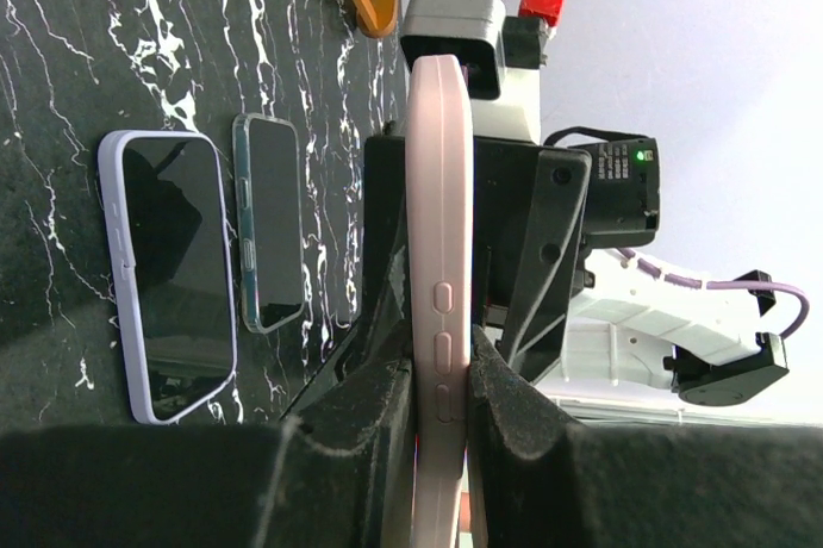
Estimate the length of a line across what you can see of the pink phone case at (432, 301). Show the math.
True span ≈ 1.2 cm
Opposite edges: (411, 301), (471, 301)
Apparent span = 471 - 411 = 60 px
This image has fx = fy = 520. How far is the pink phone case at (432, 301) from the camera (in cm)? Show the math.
Distance from the camera = focal length * true span / apparent span = 520 * 1.2 / 60 = 10.4 cm
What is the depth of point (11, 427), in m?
0.199
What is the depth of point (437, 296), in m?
0.102
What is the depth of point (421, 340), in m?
0.105
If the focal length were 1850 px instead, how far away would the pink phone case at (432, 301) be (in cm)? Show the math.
Distance from the camera = focal length * true span / apparent span = 1850 * 1.2 / 60 = 37.0 cm
